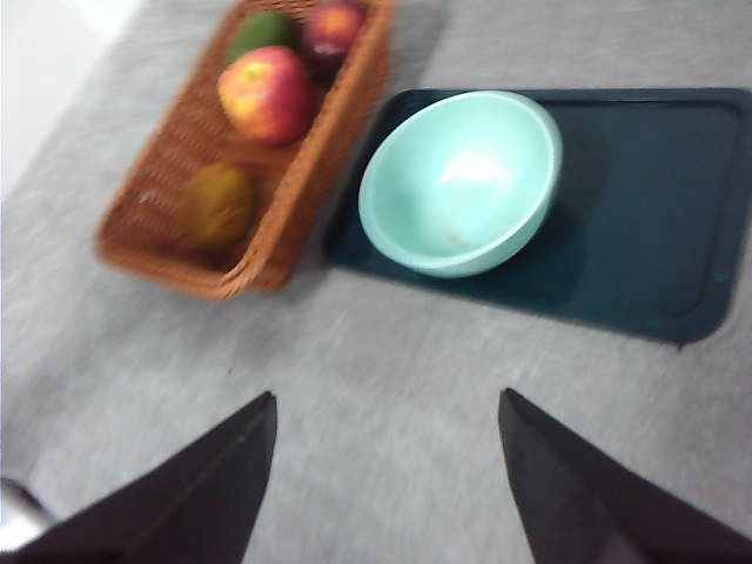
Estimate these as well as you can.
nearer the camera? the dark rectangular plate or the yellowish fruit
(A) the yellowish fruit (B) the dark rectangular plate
B
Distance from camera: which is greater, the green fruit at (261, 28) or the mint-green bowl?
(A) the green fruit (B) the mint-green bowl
A
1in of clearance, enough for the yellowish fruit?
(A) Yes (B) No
B
